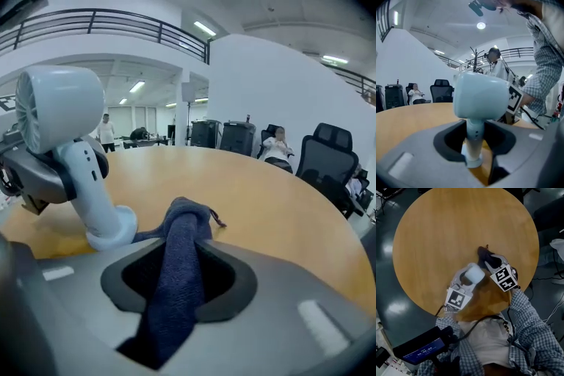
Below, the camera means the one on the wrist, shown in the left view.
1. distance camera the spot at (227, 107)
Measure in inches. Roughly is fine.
The spot at (227, 107) sits about 78 inches away.
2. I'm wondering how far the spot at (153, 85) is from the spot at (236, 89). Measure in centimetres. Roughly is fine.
That's roughly 259 centimetres.
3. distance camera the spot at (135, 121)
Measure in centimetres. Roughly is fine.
Roughly 418 centimetres.
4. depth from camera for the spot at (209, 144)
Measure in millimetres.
The spot at (209, 144) sits about 2143 millimetres away.
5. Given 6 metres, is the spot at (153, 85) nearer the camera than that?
yes
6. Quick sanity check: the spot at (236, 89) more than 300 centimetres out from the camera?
no
